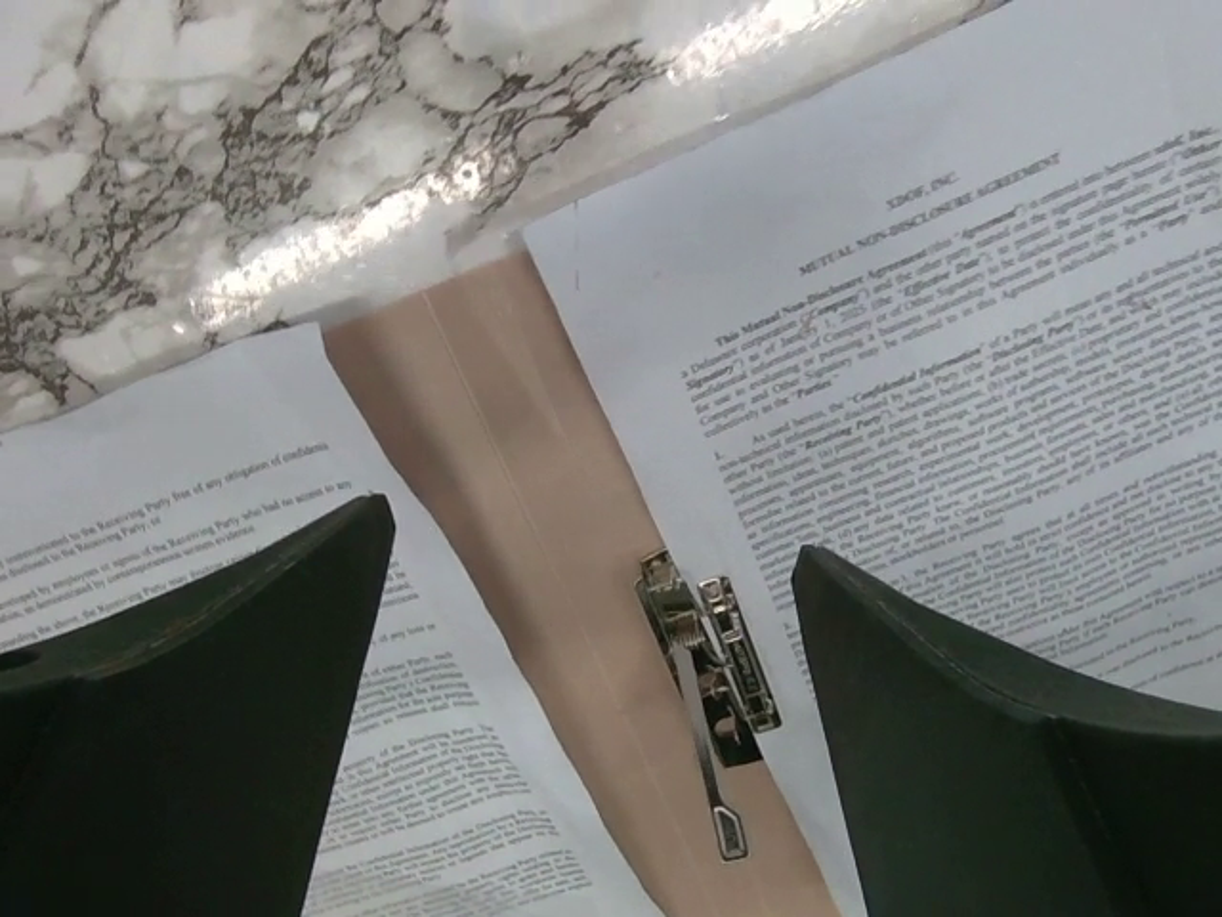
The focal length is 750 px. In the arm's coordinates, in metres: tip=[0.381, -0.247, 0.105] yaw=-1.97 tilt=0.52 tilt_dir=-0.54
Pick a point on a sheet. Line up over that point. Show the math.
Sheet: pixel (902, 325)
Where the gripper would land: (574, 432)
Error right in the picture ≈ 0.097 m
Error up in the picture ≈ 0.031 m
Picture right, in the arm's axes = (cos(yaw), sin(yaw)) = (cos(-1.97), sin(-1.97)) = (-0.389, -0.921)
Picture up, in the arm's axes = (-sin(yaw), cos(yaw)) = (0.921, -0.389)
Move = error right · picture right + error up · picture up = 0.097 · (-0.389, -0.921) + 0.031 · (0.921, -0.389) = (-0.009, -0.101) m
Goal = tip + move = (0.381, -0.247) + (-0.009, -0.101) = (0.372, -0.348) m
Length of the move = √((-0.009)² + (-0.101)²) = 0.101 m
Lined up already (within 0.02 m)? 0.101 ≥ 0.02, so no
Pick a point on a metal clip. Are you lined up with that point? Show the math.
Metal clip: pixel (701, 635)
Where the gripper would land: (574, 432)
Error right in the picture ≈ 0.041 m
Error up in the picture ≈ -0.074 m
Picture right, in the arm's axes = (cos(yaw), sin(yaw)) = (cos(-1.97), sin(-1.97)) = (-0.389, -0.921)
Picture up, in the arm's axes = (-sin(yaw), cos(yaw)) = (0.921, -0.389)
Move = error right · picture right + error up · picture up = 0.041 · (-0.389, -0.921) + (-0.074) · (0.921, -0.389) = (-0.084, -0.009) m
Goal = tip + move = (0.381, -0.247) + (-0.084, -0.009) = (0.297, -0.256) m
Length of the move = √((-0.084)² + (-0.009)²) = 0.084 m
Lined up (within 0.02 m)? 0.084 ≥ 0.02, so no
